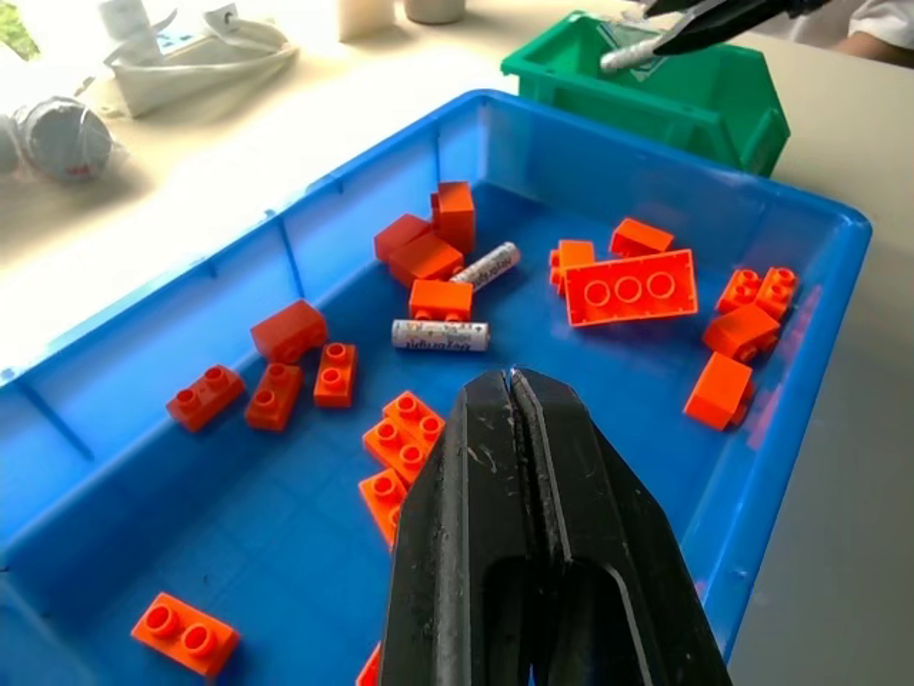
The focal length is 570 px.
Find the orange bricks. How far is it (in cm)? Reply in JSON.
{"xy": [629, 286], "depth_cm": 27.1}
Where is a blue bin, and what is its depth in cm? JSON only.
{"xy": [800, 372], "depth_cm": 19.7}
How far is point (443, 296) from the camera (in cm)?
27.9
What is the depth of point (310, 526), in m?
0.216
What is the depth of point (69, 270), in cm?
31.7
